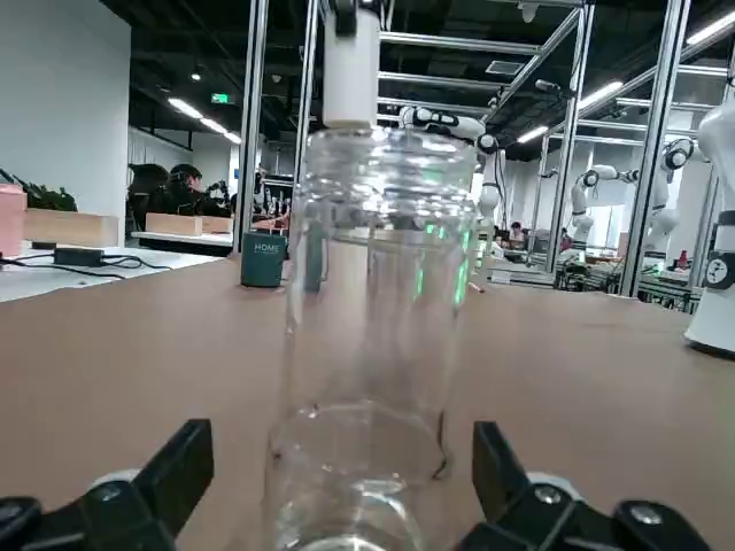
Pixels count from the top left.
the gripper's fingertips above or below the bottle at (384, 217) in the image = below
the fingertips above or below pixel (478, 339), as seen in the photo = below
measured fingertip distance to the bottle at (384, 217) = 7.7 cm
